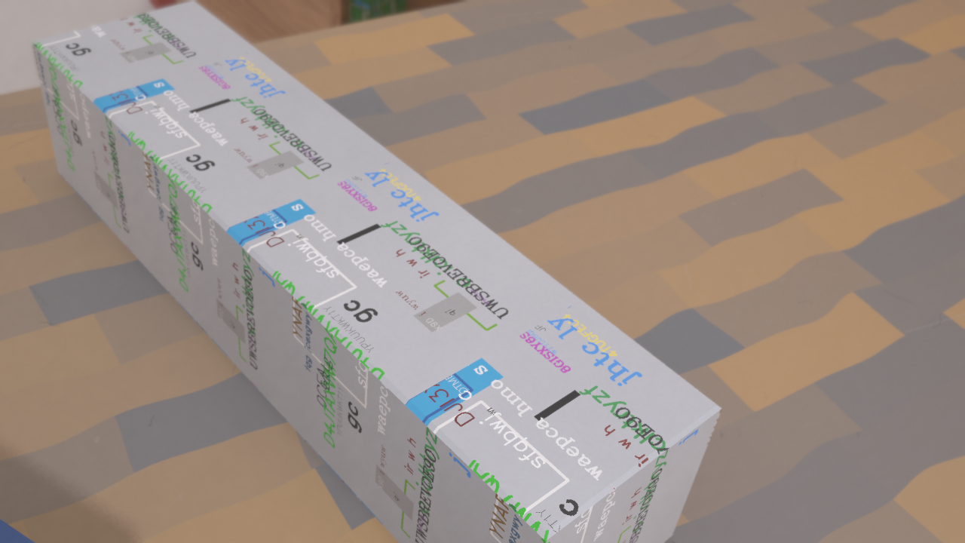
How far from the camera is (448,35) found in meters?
0.354

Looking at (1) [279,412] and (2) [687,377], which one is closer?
(1) [279,412]

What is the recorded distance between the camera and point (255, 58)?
0.821 ft

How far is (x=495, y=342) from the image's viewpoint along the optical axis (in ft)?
0.603

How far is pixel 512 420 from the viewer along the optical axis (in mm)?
170

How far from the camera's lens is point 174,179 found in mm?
211

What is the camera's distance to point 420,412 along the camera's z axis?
0.556 ft

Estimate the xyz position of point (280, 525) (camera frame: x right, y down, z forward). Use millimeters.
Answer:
(-39, 49, 197)

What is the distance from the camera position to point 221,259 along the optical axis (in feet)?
0.682

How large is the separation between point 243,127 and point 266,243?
0.041 m

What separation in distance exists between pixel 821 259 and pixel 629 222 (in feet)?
0.176

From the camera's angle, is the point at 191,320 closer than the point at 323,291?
No

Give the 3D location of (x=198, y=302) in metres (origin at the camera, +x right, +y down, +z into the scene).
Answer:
(-0.064, 0.007, 0.228)

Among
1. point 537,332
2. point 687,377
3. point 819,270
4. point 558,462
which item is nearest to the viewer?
point 558,462

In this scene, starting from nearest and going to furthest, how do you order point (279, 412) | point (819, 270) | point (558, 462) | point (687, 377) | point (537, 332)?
1. point (558, 462)
2. point (537, 332)
3. point (279, 412)
4. point (687, 377)
5. point (819, 270)

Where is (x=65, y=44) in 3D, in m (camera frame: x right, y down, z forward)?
(-0.101, -0.055, 0.246)

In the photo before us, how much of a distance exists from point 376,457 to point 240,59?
11.3 cm

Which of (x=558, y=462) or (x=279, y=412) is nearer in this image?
(x=558, y=462)

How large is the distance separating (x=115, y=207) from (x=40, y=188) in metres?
0.034

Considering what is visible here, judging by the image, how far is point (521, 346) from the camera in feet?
0.603

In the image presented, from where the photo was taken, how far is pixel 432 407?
170mm

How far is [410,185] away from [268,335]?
4.4 cm

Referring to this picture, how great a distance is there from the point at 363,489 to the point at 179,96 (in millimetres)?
102
